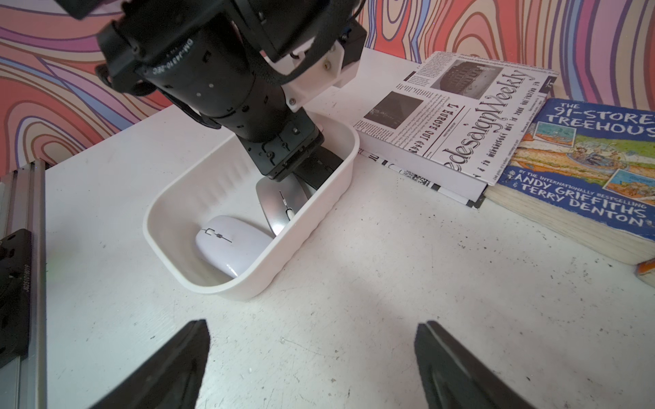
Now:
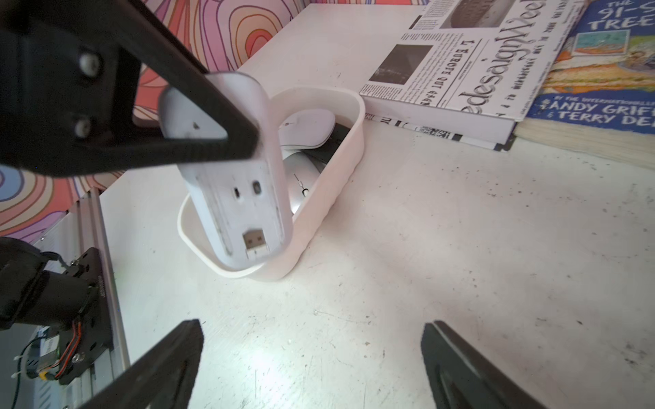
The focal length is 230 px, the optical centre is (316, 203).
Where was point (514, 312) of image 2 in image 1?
hidden
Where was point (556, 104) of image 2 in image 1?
[519, 177]
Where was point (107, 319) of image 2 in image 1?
[26, 319]
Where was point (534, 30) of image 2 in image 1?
[507, 110]
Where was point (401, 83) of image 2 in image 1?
[393, 127]
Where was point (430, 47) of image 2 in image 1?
[421, 101]
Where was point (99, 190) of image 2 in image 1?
[47, 164]
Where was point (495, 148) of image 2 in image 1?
[467, 204]
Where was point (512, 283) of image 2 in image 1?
[474, 333]
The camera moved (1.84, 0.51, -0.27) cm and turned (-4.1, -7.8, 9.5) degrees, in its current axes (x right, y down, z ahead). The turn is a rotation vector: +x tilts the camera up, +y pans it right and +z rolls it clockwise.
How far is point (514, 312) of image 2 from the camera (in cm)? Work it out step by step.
Match in image 1: hidden, so can't triangulate
Depth by eye ≈ 18.1 cm
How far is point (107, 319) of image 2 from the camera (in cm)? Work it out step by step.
Match in image 1: (26, 319)
Lens distortion: small, but non-square pixels can throw off triangulation
Depth by eye ≈ 31.7 cm
